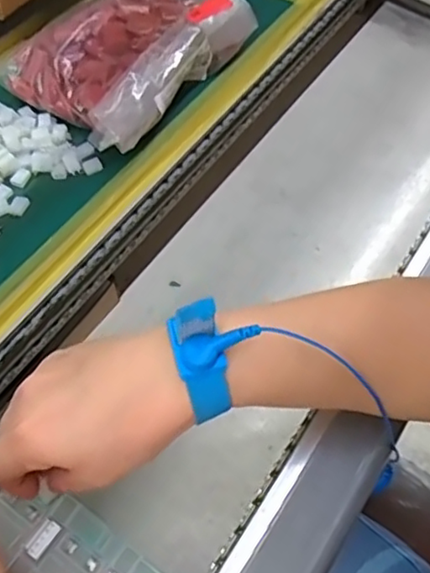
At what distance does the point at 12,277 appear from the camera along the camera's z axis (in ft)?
1.34

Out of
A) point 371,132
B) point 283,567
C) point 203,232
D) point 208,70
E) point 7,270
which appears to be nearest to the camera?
point 283,567

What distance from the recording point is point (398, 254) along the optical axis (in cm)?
56.7

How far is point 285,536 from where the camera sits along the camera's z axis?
0.35 metres

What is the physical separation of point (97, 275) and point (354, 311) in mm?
206

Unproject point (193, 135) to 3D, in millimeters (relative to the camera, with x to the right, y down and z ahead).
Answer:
(-18, -124, 495)

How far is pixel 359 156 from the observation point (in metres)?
0.62

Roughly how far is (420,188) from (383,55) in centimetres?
18.4

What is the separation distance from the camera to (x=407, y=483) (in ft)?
2.02

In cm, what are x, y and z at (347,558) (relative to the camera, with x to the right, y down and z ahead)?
(10.9, 22.3, 51.9)

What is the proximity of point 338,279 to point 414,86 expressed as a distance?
261mm

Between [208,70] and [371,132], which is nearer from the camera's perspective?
[208,70]

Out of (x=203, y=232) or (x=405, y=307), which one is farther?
(x=203, y=232)

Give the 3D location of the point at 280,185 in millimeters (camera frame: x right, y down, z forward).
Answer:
(65, -100, 600)

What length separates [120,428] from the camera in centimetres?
29.1

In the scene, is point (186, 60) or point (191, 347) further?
point (186, 60)

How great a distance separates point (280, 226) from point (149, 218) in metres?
0.15

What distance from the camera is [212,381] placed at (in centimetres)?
28.8

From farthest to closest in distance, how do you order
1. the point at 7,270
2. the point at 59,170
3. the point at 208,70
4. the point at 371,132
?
1. the point at 371,132
2. the point at 208,70
3. the point at 59,170
4. the point at 7,270

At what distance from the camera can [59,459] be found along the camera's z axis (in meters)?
0.29

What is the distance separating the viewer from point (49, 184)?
44.9cm

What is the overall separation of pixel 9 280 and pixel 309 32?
0.36 m

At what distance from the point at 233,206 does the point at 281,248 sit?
0.199 ft
